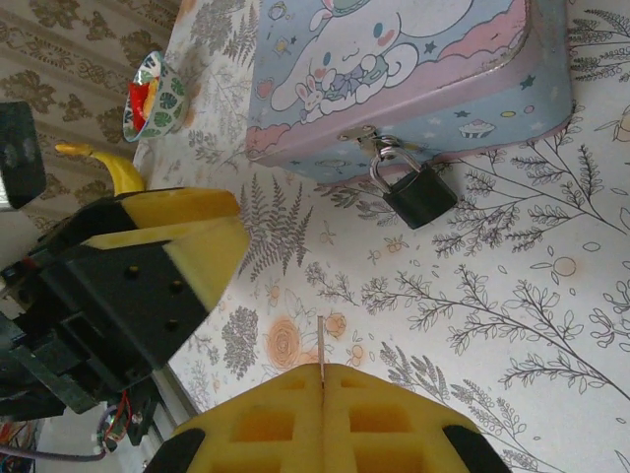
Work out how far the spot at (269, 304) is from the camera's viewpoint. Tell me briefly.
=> Along the camera's viewing axis, the spot at (269, 304) is 32.5 cm out.
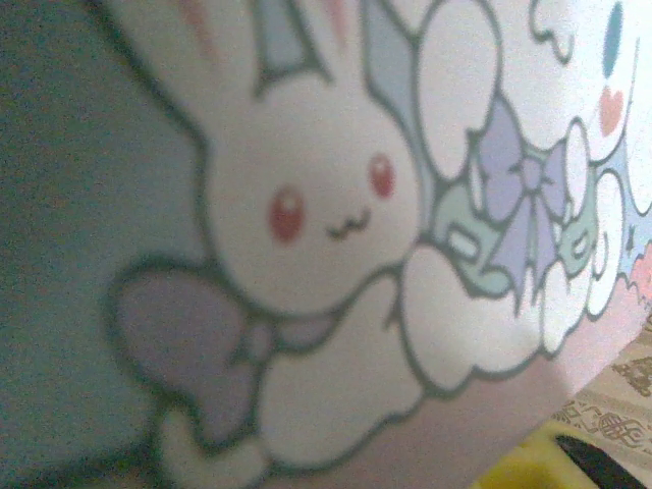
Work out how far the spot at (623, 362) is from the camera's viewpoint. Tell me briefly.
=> Along the camera's viewing axis, the spot at (623, 362) is 49.4 cm out.
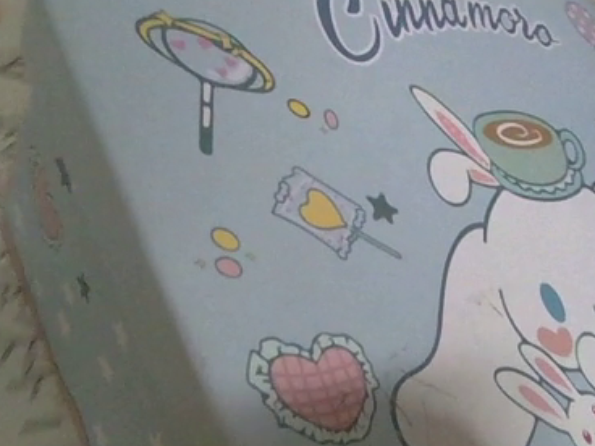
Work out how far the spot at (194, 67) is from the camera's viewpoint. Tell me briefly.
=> Along the camera's viewing axis, the spot at (194, 67) is 10.2 cm out.
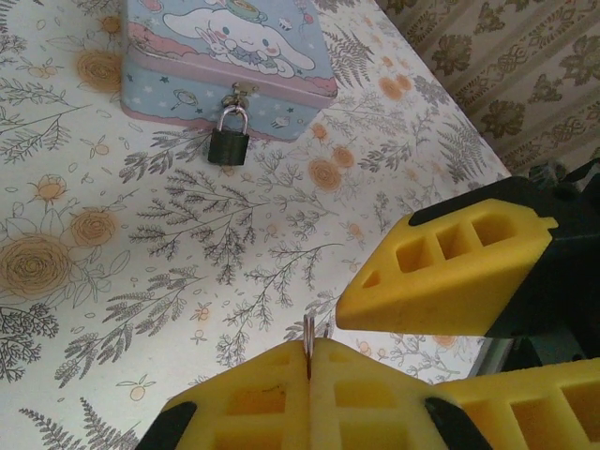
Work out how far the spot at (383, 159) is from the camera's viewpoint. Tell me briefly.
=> Along the camera's viewing axis, the spot at (383, 159) is 44.6 cm out.
